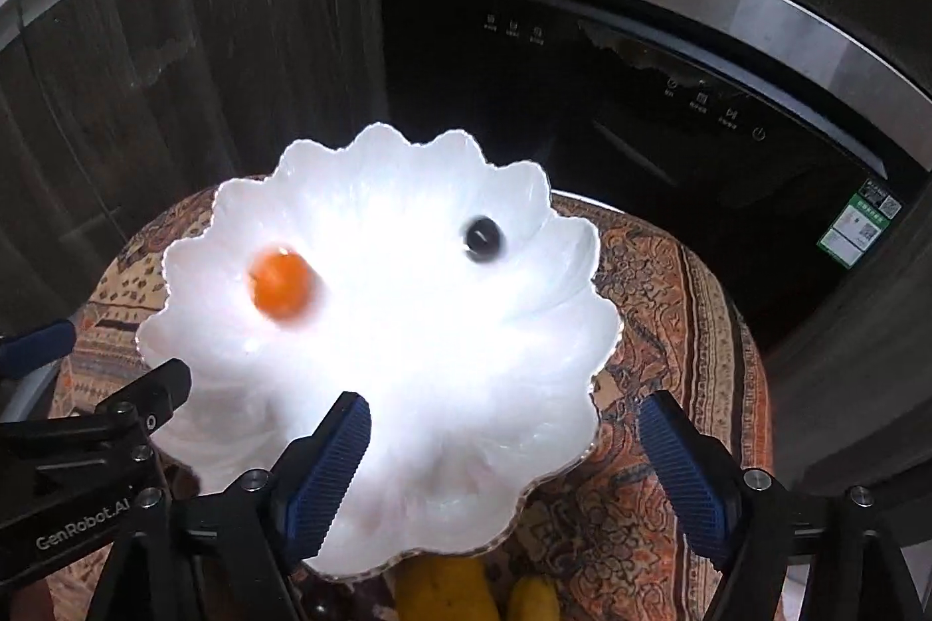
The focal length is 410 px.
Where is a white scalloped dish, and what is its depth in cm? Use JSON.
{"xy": [186, 252], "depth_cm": 21.2}
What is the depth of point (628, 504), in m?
0.206
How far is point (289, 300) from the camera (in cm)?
23.6
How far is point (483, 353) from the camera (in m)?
0.250
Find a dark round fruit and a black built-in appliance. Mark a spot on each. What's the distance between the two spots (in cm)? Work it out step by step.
Dark round fruit: at (483, 237), depth ≈ 27.8 cm
Black built-in appliance: at (632, 106), depth ≈ 32.8 cm
Gap in the image plane ≈ 17.9 cm
Depth gap = 32.8 − 27.8 = 5.0 cm
Straight-line distance = √(gap in the image plane² + depth gap²) = √(17.9² + 5.0²) = 18.6 cm
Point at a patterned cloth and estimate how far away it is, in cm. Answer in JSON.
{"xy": [671, 332], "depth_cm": 27.6}
